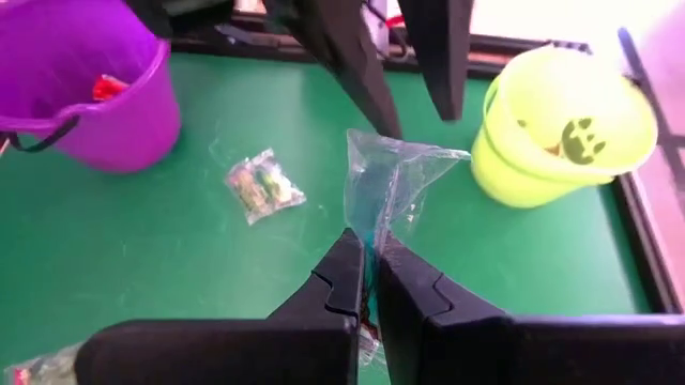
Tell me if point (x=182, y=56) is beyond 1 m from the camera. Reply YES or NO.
NO.
